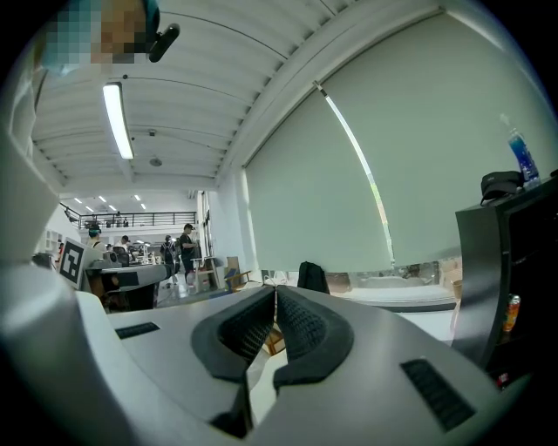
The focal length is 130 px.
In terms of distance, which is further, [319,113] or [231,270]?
[231,270]

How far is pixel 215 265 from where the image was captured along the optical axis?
2799 millimetres

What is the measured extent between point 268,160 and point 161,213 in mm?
7572

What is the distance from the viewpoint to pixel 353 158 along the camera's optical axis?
0.876 m

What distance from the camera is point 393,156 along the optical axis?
64.6cm

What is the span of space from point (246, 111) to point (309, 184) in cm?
143.7

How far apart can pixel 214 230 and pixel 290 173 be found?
9.115 feet

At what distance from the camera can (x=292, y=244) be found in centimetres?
141.2

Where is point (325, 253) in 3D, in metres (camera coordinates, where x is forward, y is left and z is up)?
(1.106, -0.406, -0.287)

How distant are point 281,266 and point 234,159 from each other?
1943 millimetres

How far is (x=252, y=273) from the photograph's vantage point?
75.58 inches

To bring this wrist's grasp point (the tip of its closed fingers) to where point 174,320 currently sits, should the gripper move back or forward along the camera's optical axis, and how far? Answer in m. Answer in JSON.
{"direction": "back", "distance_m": 0.061}

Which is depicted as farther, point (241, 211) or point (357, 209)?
point (241, 211)

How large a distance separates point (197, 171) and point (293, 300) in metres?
3.199

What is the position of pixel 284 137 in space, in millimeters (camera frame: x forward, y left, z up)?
(1430, -62, 1005)

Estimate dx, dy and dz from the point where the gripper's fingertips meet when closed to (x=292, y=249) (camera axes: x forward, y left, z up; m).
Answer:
(1.309, -0.149, -0.265)

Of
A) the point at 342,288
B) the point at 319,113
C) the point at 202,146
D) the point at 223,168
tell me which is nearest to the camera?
the point at 319,113

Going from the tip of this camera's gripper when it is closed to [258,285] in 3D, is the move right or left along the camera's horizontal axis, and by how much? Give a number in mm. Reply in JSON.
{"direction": "left", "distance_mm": 222}

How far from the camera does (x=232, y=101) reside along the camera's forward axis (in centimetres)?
129.9

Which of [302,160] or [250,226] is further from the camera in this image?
[250,226]

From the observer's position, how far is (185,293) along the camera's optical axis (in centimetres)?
221.8

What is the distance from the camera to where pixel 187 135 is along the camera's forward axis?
61.79 inches

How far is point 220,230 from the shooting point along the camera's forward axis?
2902 millimetres

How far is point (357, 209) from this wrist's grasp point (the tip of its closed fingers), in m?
0.983

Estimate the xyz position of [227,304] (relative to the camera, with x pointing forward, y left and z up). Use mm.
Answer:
(70, 32, -52)

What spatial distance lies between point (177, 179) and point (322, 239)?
3.091 meters

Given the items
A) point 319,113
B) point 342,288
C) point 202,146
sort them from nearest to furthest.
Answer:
point 319,113 < point 342,288 < point 202,146
